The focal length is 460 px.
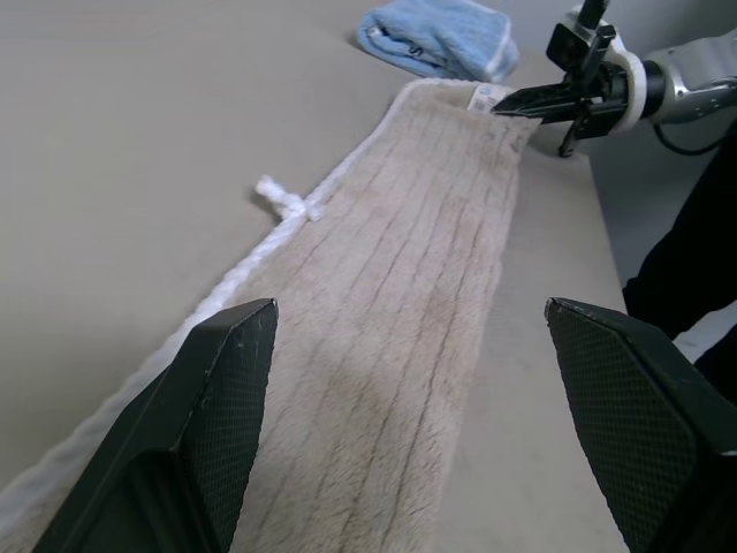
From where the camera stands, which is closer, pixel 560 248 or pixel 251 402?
pixel 251 402

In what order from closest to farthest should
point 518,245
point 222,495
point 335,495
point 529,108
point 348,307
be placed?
point 222,495, point 335,495, point 348,307, point 518,245, point 529,108

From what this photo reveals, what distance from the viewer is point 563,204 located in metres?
0.349

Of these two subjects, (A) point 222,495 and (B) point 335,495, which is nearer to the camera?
(A) point 222,495

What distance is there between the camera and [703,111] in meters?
0.388

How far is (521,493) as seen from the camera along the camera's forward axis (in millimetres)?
167

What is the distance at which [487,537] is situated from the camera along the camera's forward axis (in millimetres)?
151

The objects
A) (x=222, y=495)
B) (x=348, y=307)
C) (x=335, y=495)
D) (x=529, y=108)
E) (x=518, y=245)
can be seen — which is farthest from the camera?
(x=529, y=108)

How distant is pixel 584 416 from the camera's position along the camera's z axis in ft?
0.283

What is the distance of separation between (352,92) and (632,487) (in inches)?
14.55

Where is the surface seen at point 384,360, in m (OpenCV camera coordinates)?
(0.006, 0.033, 0.187)

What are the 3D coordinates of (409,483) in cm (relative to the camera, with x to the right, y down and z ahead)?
(1.4, 7.0, 15.5)

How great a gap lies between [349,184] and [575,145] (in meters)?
0.257

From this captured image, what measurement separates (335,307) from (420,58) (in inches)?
14.57

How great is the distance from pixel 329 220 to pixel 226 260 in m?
0.060

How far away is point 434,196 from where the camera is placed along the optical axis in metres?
0.291

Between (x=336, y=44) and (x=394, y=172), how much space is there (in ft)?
0.791

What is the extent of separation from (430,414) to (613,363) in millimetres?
110

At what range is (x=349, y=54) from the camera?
0.451m

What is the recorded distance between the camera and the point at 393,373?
0.603 feet

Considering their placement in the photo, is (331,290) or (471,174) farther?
(471,174)

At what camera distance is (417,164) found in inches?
12.45

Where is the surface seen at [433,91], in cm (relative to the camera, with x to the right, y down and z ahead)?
(6.0, -17.7, 42.6)
